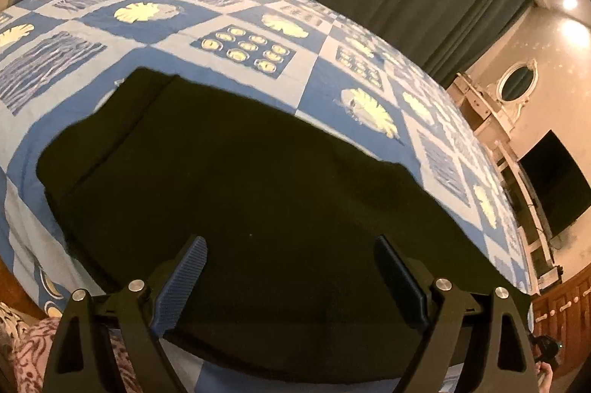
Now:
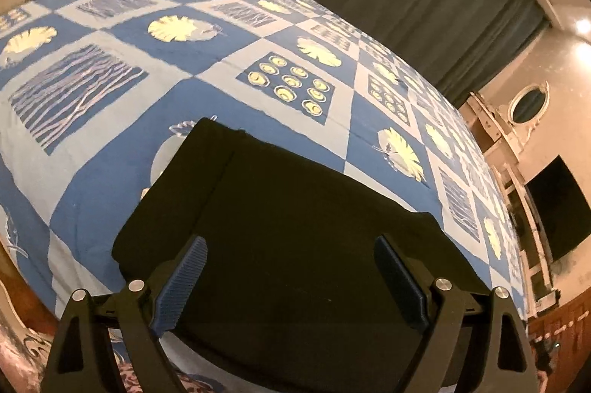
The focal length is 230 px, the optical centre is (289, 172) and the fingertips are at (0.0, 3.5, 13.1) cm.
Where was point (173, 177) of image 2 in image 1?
[102, 110]
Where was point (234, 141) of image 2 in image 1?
[163, 81]
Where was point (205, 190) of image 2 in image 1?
[127, 119]
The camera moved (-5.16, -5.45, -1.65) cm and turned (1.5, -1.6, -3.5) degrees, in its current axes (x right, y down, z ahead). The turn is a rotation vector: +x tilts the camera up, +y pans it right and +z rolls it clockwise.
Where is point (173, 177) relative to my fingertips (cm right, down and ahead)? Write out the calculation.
Match in image 1: (102, 110)
Lens distortion: too large to triangulate
Depth ≈ 15.0 cm
Right of the camera ≈ -8.3 cm
Down from the camera ≈ 0.4 cm
From the fingertips = (right, down, depth) - fingertips = (-8.3, 0.4, 15.0) - (0.0, 3.5, 13.1) = (-8.3, -3.1, 1.9) cm
Between the fingers? no
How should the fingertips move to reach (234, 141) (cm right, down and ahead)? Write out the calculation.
Match in image 1: (163, 81)
Lens distortion: too large to triangulate
Depth ≈ 18.9 cm
Right of the camera = (x - centre x) * depth / focal length = (234 - 289) * 18.9 / 230 = -4.5 cm
Down from the camera = (y - centre y) * depth / focal length = (141 - 172) * 18.9 / 230 = -2.5 cm
From the fingertips = (right, down, depth) - fingertips = (-4.5, -2.5, 18.9) - (0.0, 3.5, 13.1) = (-4.5, -6.0, 5.8) cm
Between the fingers? no
